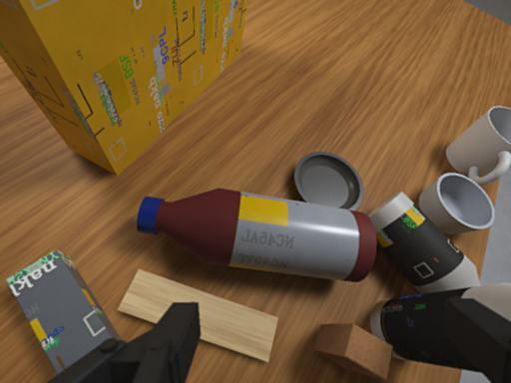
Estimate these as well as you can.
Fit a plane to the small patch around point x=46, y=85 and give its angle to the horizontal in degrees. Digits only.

90

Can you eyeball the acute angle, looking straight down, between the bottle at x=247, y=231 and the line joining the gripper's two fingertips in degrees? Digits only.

6

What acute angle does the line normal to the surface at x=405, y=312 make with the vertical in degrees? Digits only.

90

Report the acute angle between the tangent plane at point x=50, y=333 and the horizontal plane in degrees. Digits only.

0

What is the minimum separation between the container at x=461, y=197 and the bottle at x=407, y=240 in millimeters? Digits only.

35

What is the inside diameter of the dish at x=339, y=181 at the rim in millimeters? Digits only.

72

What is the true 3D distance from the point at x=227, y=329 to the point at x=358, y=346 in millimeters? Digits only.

98

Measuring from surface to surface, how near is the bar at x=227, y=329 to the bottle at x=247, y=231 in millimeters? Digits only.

24

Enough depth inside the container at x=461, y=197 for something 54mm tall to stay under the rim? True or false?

False.

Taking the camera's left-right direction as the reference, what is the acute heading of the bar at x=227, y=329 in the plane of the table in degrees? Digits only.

17

